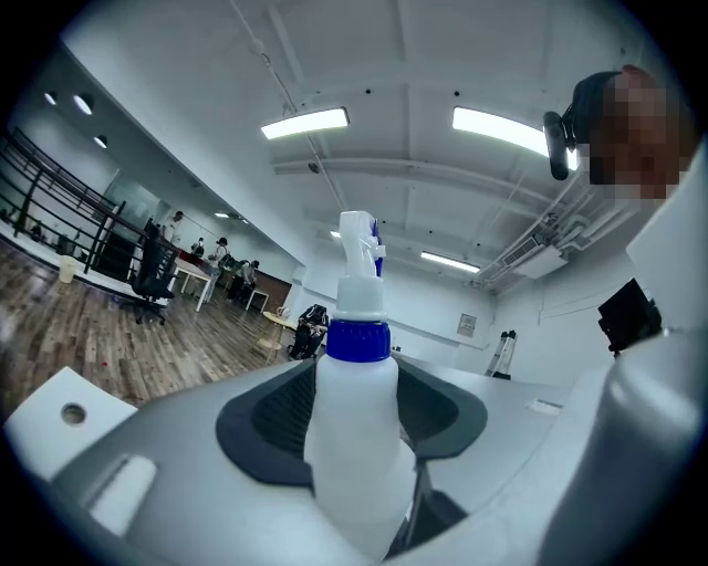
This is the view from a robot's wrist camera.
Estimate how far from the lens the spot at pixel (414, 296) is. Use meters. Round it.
About 4.21 meters
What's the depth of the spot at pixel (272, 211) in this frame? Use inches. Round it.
About 134 inches
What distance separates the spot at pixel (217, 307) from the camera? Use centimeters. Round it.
About 335 centimeters
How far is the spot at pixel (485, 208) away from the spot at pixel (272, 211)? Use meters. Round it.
About 4.14 meters
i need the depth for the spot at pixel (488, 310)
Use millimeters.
About 3622 millimeters
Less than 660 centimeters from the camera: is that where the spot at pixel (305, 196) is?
Yes
